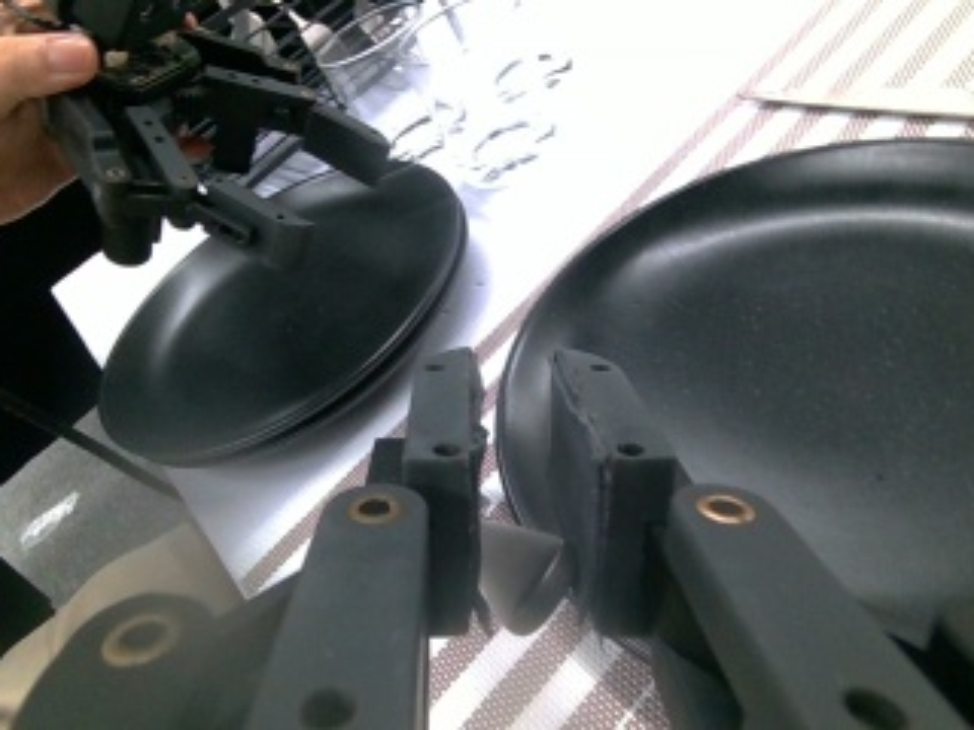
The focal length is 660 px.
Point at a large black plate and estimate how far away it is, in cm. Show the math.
Location: (257, 342)
Edges: (108, 431), (458, 203)
Apparent span = sqrt((458 - 108)^2 + (431 - 203)^2) = 418 px
True span ≈ 20.3 cm
Depth = focal length * true span / apparent span = 660 * 20.3 / 418 = 32.1 cm
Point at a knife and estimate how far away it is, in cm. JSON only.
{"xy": [911, 101], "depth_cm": 28.8}
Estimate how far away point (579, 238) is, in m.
0.33
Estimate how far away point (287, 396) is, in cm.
30.5
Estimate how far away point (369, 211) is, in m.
0.38
